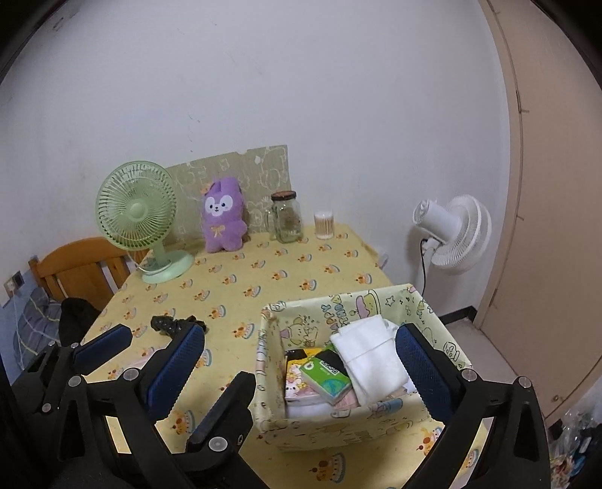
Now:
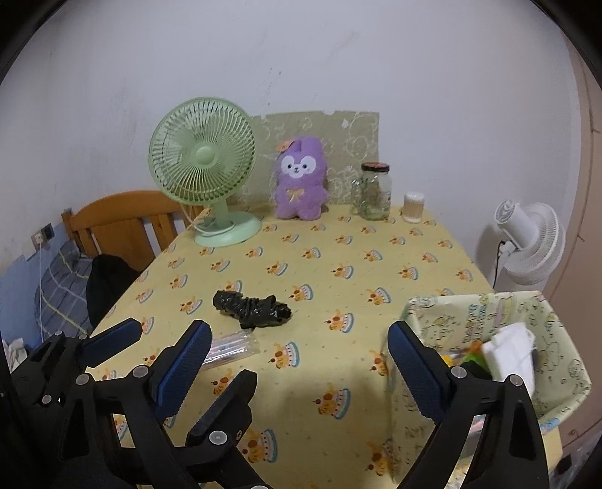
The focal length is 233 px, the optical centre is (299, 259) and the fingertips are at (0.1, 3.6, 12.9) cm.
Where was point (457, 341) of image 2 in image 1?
[326, 336]
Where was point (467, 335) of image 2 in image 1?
[333, 330]
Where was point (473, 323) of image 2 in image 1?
[334, 320]
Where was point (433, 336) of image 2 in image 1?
[300, 333]
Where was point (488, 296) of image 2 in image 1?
[340, 296]
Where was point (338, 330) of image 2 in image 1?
[241, 337]
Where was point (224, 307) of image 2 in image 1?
[159, 328]
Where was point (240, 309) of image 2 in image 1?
[169, 328]
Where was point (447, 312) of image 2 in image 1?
[301, 312]
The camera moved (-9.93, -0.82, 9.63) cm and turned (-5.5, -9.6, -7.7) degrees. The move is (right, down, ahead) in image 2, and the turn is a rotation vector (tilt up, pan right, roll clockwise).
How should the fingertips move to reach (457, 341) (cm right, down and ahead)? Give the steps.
Same point in image 1: (326, 336)
Lens distortion: too large to triangulate
Depth by eye ≈ 19.9 cm
Right of the camera ≈ 17.3 cm
Down from the camera ≈ 9.0 cm
Offset = (right, down, depth) - fingertips = (17.3, 9.0, 19.9) - (0.1, 3.6, 12.9) = (17.2, 5.4, 7.0) cm
Is that point where the fingertips would close? no
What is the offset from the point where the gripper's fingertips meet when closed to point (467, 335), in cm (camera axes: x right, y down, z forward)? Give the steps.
Same point in image 1: (333, 330)
Lens distortion: too large to triangulate
Depth by eye ≈ 19.4 cm
Right of the camera ≈ 18.3 cm
Down from the camera ≈ 8.3 cm
Offset = (right, down, depth) - fingertips = (18.3, 8.3, 19.4) - (0.1, 3.6, 12.9) = (18.2, 4.7, 6.5) cm
Is that point where the fingertips would close? no
